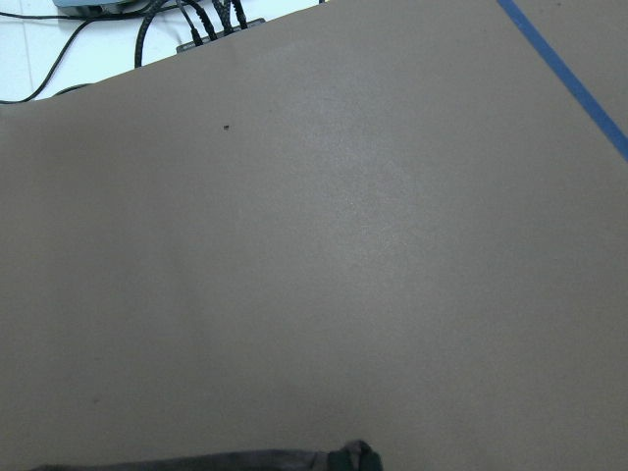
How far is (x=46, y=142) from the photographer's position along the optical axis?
12.06 inches

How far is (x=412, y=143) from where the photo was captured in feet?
0.926

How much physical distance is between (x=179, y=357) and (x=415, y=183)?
0.543 feet

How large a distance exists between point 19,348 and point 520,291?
0.893 ft

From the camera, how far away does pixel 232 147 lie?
0.292 meters

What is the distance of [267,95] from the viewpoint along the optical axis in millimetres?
308

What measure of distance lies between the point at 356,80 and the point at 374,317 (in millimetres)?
162

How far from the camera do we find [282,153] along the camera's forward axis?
0.287 metres

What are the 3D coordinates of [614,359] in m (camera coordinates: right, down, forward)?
(0.146, 0.061, 0.220)

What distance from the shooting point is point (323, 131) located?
0.291m

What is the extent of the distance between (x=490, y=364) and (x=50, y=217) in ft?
0.878

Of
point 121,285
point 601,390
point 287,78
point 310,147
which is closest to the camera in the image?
point 601,390

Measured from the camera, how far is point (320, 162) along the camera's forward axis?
0.282 metres

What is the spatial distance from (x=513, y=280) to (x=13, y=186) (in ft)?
1.018

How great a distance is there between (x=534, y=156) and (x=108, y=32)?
460 mm

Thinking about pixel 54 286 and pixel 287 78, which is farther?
pixel 287 78

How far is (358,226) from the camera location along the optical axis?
10.29 inches

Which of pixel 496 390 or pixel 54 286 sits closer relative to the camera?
pixel 496 390

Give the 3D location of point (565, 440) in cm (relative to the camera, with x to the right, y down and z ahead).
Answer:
(11.5, 9.5, 20.8)

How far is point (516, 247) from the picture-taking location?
0.248 m

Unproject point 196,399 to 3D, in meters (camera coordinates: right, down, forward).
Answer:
(-0.060, 0.084, 0.229)

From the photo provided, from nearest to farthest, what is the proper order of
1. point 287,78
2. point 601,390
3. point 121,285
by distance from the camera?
point 601,390, point 121,285, point 287,78

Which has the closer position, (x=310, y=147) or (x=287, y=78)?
(x=310, y=147)
